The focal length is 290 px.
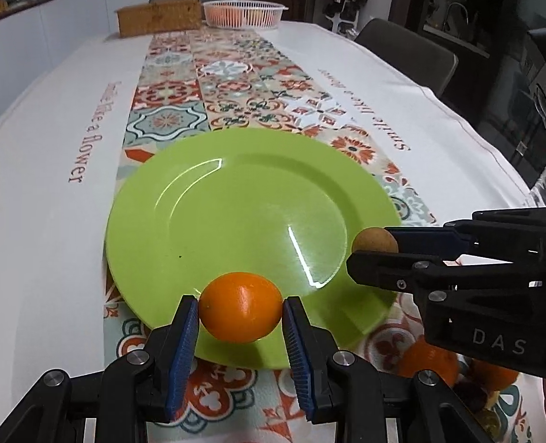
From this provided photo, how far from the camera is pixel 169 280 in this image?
0.17 metres

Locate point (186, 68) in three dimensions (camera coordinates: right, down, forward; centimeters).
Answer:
(-14.6, -27.2, 44.6)

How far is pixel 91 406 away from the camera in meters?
0.06

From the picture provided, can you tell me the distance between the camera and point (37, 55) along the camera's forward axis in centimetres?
101.2

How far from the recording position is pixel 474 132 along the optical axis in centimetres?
43.0

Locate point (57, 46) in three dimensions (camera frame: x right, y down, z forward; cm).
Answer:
(-126.1, -109.9, 115.1)

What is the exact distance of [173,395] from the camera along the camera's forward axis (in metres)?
0.07

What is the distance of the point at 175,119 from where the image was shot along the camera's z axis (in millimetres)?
318

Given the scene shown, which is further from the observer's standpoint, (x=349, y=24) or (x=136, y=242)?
(x=349, y=24)

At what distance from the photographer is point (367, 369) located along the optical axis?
7.4 centimetres

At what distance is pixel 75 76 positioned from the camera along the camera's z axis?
17.38 inches

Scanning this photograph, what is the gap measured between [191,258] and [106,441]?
0.15 m

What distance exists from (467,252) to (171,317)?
0.548 feet

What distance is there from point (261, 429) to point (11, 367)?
0.554 ft

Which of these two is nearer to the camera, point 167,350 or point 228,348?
point 167,350

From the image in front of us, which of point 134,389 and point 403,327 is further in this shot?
point 403,327

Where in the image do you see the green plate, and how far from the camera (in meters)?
[225, 212], 0.219 meters

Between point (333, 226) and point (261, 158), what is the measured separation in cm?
9.2
